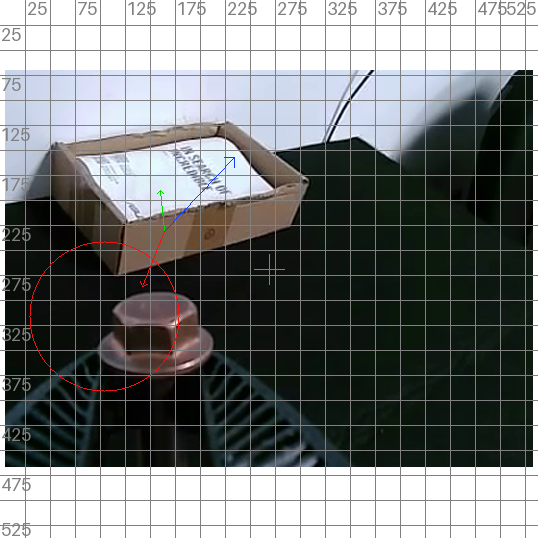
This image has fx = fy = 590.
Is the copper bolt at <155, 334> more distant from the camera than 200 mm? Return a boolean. False
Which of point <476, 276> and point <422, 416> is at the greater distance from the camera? Point <476, 276>
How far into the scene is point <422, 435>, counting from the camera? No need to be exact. 414 mm
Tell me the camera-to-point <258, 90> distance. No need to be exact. 600 mm
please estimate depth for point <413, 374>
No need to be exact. 458 mm
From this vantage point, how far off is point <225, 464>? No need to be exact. 91 mm
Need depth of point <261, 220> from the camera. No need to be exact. 544 mm
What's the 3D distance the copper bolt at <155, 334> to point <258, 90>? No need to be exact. 526 mm
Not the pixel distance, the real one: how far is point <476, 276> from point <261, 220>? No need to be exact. 208 mm
